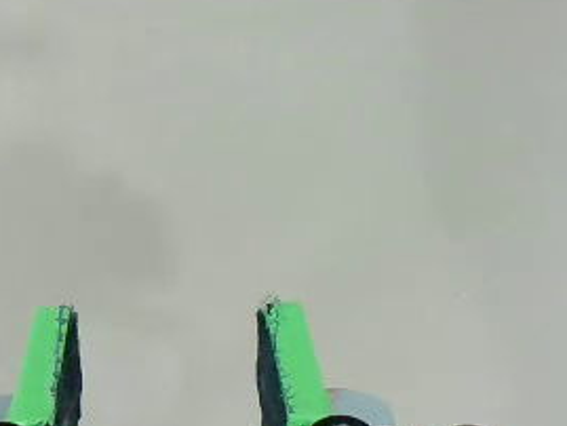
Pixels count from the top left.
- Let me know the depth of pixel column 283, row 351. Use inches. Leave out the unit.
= 5.4
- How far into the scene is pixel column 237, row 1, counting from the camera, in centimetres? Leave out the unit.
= 32.8
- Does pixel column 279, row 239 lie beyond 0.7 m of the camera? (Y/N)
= N
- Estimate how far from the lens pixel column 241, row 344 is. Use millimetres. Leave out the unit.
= 369
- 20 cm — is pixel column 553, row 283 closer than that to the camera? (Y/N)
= N
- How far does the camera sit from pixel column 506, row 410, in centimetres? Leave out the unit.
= 41.2
